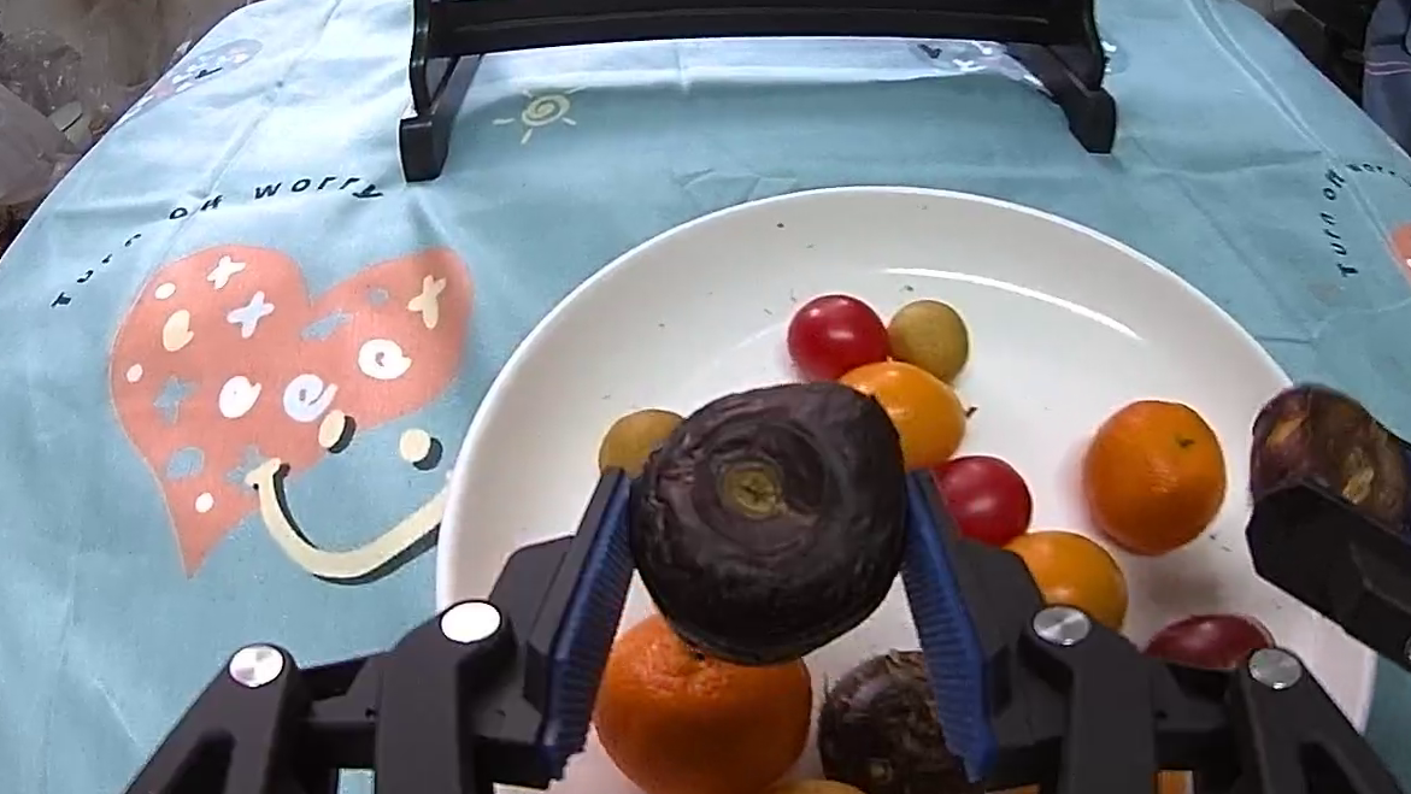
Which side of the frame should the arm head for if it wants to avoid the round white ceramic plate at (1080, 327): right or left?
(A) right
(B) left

(B) left

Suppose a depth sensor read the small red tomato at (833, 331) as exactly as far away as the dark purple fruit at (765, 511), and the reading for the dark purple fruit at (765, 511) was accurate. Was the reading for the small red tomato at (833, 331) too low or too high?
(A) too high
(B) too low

(B) too low

